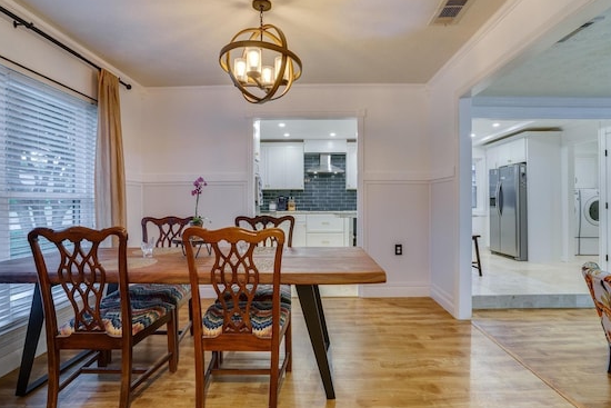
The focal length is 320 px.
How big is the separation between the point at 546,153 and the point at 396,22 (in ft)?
14.4

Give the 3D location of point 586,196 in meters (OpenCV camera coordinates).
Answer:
(4.77, -0.14, 5.39)

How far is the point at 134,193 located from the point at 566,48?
421cm

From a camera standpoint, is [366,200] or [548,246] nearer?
[366,200]

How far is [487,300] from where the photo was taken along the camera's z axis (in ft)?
10.6

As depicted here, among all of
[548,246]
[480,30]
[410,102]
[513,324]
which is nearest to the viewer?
[480,30]

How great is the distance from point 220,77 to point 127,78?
941 mm

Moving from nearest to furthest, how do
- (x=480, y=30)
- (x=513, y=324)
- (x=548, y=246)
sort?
(x=480, y=30) → (x=513, y=324) → (x=548, y=246)

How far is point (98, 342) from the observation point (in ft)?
5.39

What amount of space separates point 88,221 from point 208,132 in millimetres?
1464

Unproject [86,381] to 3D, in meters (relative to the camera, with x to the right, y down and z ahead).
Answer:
(-1.31, 1.06, 1.96)

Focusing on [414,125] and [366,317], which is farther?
[414,125]

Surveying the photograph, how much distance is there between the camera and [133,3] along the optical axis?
6.72 ft

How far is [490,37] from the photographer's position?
229 centimetres

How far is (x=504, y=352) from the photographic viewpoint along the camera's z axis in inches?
89.6

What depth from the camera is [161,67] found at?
3029 millimetres

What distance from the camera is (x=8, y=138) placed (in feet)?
6.89

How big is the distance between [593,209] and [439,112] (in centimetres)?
431

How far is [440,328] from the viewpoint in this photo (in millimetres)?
2690

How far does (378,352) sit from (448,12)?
2369 millimetres

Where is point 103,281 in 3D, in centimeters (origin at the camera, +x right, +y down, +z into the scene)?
(-98, 38, 160)

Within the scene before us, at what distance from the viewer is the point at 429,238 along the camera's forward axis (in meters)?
3.54

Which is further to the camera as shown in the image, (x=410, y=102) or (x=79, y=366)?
(x=410, y=102)
